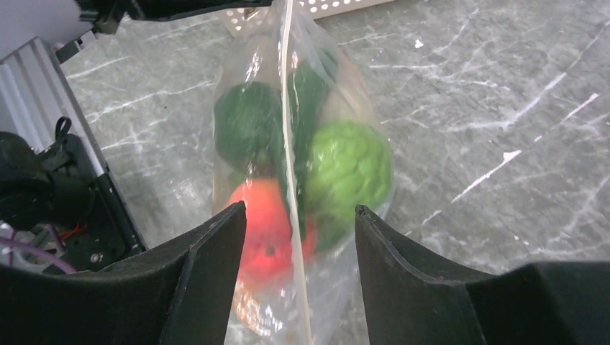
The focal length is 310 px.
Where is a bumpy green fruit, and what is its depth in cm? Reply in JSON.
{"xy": [350, 175], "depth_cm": 18.8}
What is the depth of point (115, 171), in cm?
42.3
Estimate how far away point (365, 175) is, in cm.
19.1
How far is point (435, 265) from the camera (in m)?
0.077
